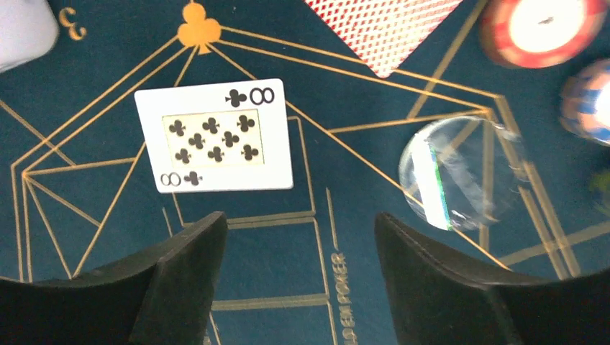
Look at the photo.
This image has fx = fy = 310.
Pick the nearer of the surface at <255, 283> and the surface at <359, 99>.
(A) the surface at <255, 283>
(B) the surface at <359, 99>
(B)

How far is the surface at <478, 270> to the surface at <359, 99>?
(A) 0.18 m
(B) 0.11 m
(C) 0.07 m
(B)

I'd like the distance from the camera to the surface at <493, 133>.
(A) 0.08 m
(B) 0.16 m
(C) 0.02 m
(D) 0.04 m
(B)

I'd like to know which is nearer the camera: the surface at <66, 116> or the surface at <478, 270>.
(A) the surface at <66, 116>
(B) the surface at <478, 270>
(B)

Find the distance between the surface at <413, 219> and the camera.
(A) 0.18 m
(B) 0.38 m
(A)

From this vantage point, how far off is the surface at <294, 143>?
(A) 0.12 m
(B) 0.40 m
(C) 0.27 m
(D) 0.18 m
(D)

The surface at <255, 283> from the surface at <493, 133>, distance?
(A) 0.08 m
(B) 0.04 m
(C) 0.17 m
(C)

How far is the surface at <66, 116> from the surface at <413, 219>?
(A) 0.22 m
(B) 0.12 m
(A)

